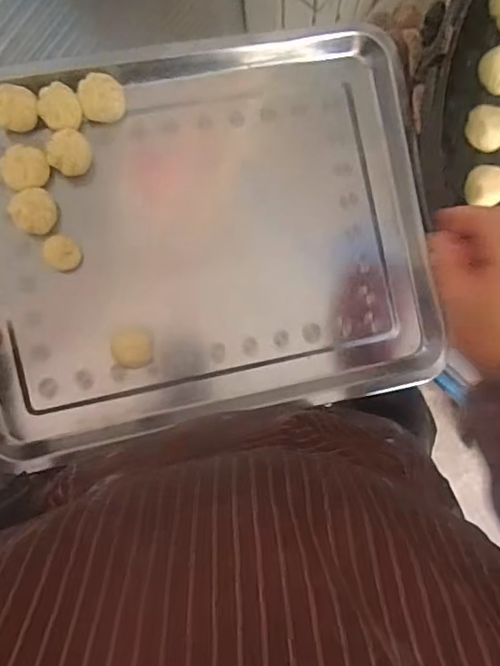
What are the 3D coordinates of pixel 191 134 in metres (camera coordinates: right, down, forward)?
(-0.053, -0.179, 0.502)

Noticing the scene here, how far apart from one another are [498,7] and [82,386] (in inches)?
19.24

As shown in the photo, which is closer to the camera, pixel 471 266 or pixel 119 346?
pixel 471 266

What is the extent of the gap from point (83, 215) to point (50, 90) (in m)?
0.104

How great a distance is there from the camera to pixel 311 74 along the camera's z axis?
52.1 cm

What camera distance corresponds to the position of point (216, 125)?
504mm

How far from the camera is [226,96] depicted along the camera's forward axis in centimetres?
50.6

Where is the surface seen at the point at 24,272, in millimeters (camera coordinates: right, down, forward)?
(-197, -53, 480)

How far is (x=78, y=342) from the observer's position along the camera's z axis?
0.486 metres

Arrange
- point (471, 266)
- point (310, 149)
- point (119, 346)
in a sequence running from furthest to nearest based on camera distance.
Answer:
1. point (310, 149)
2. point (119, 346)
3. point (471, 266)

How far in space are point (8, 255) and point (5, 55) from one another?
26.0 centimetres

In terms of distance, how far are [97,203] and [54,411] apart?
19.1cm

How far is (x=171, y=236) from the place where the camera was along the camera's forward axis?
1.650ft

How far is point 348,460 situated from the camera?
386 mm

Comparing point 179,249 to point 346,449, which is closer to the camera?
point 346,449

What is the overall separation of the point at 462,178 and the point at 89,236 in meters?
0.344

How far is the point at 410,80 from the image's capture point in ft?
1.709

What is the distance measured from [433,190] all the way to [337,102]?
124 millimetres

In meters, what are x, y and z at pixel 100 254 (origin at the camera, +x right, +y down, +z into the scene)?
(-0.134, -0.071, 0.494)

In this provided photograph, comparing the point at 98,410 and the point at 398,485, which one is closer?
the point at 398,485

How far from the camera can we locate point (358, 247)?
0.525 metres

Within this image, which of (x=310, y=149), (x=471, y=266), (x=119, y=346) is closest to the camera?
(x=471, y=266)

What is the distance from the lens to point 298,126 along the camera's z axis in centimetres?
51.8
